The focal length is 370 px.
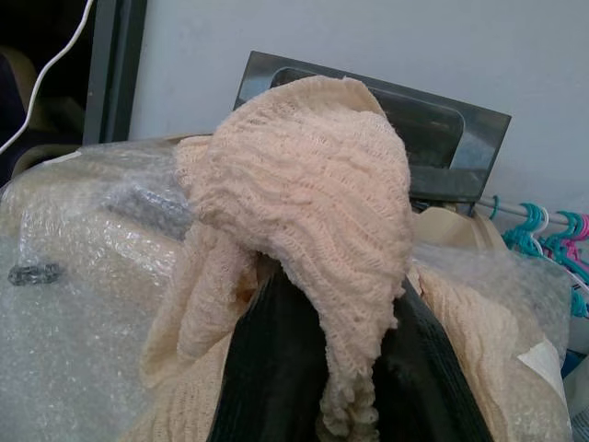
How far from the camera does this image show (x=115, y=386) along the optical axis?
0.277m

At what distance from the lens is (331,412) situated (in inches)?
2.37

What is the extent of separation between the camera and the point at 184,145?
0.095m

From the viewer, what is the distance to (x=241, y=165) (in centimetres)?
7.2

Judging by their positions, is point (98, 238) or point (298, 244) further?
point (98, 238)

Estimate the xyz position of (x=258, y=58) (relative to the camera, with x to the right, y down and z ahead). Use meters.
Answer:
(-0.059, -0.247, 0.578)

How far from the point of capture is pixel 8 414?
314mm

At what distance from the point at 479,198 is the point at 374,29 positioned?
0.367m

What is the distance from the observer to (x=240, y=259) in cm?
7.9

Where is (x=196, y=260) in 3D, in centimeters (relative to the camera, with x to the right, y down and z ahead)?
(-2.7, 1.1, 9.9)

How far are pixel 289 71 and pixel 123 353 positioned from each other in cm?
45.0

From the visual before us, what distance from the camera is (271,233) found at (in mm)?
65

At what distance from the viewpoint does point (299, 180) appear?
68mm

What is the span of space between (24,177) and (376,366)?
379 mm

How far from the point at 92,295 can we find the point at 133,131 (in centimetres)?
67.9

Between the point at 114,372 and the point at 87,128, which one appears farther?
the point at 87,128

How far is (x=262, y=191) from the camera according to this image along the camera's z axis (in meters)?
0.067

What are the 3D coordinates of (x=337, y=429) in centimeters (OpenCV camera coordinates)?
(0.7, 3.5, 6.1)

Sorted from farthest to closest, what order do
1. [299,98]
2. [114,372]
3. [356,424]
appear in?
1. [114,372]
2. [299,98]
3. [356,424]

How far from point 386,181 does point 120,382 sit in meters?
0.287

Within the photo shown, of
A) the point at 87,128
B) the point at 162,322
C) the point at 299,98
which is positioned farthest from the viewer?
the point at 87,128

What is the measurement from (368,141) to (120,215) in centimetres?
27.2

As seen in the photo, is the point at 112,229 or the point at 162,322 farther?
the point at 112,229
